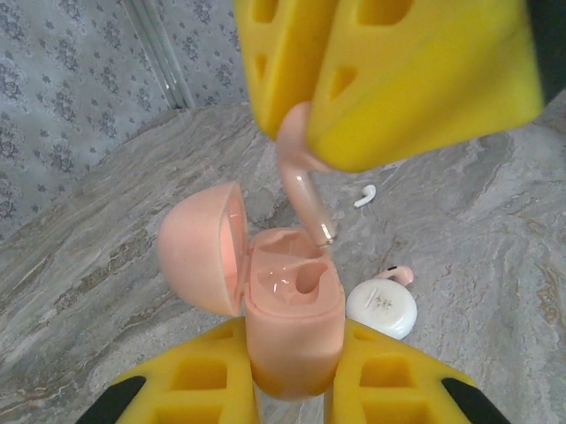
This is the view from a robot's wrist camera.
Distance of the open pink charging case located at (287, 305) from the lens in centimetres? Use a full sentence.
The depth of the open pink charging case located at (287, 305) is 6.4 cm.
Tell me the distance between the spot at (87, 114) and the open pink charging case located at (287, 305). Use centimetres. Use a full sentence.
In the real scene, the spot at (87, 114) and the open pink charging case located at (287, 305) are separated by 68.2 cm, point to point.
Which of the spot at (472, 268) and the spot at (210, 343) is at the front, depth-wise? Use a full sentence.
When the spot at (472, 268) and the spot at (210, 343) are compared by distance to the camera, the closer is the spot at (210, 343).
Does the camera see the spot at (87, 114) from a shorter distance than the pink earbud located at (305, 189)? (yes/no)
no
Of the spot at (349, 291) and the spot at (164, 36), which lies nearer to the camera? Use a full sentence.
For the spot at (349, 291) versus the spot at (164, 36), closer to the camera is the spot at (349, 291).
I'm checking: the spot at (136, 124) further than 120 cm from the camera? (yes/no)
no
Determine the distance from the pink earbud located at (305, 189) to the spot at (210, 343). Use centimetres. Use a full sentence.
The actual distance between the pink earbud located at (305, 189) and the spot at (210, 343) is close to 3.8 cm.
